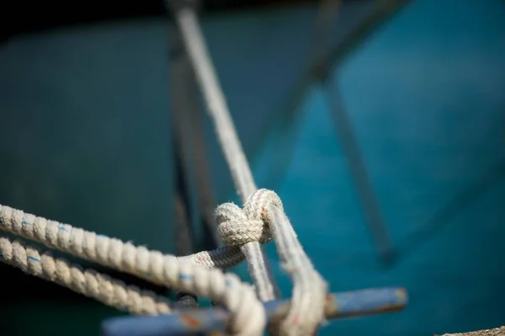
(1) Which is nearer to the camera, would you say: the white rope @ x=226, y=142 or the rope knot @ x=247, y=219?
Solution: the rope knot
(2) Compute the norm of the vector from the rope knot @ x=247, y=219 to the white rope @ x=226, y=142. Use centimeters. Round it.
Solution: 26cm
